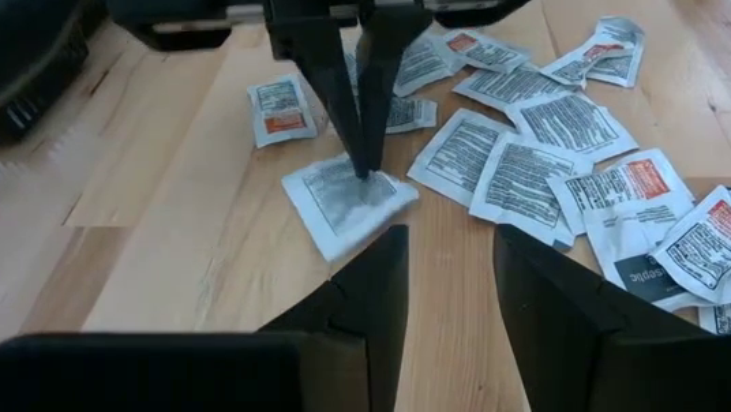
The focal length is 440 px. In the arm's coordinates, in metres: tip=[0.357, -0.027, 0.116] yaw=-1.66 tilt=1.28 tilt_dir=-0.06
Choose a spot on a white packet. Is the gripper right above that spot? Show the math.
White packet: pixel (345, 205)
Where the gripper would land: (459, 395)
Offset right in the picture: about -0.048 m
Offset up in the picture: about 0.082 m
Picture right, in the arm's axes = (cos(yaw), sin(yaw)) = (cos(-1.66), sin(-1.66)) = (-0.089, -0.996)
Picture up, in the arm's axes = (-sin(yaw), cos(yaw)) = (0.996, -0.089)
Move = offset right * picture right + offset up * picture up = -0.048 * (-0.089, -0.996) + 0.082 * (0.996, -0.089) = (0.086, 0.041) m
Goal = tip + move = (0.357, -0.027) + (0.086, 0.041) = (0.443, 0.014) m
Length of the move = sqrt(0.086^2 + 0.041^2) = 0.095 m
Lined up (within 0.02 m)? 0.095 >= 0.02, so no
